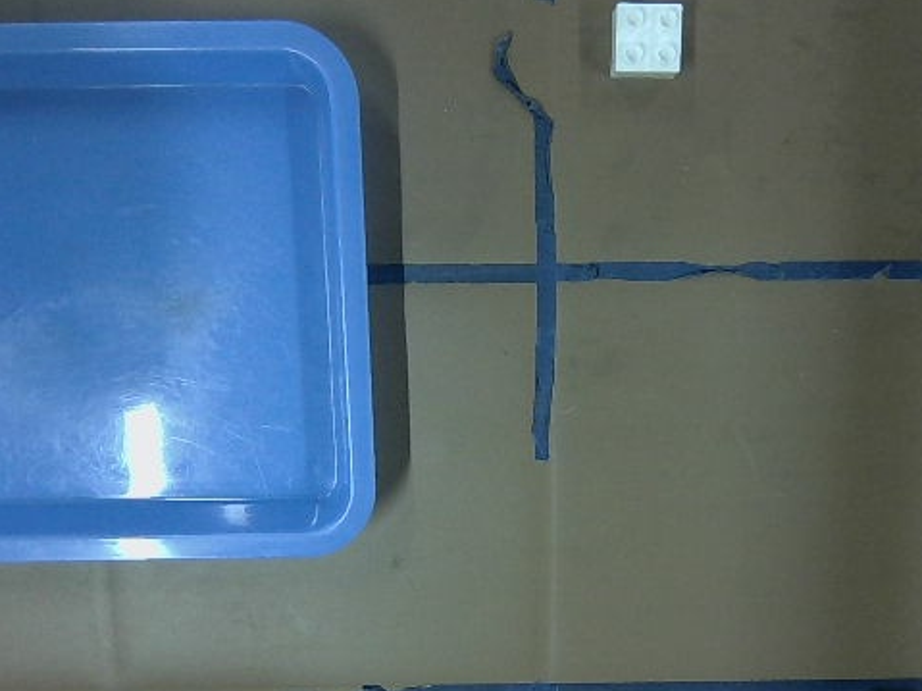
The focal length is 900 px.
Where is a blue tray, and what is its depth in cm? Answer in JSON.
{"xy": [137, 322], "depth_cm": 47.1}
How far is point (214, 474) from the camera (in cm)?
48.7
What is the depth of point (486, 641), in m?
0.51
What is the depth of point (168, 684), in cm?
51.2
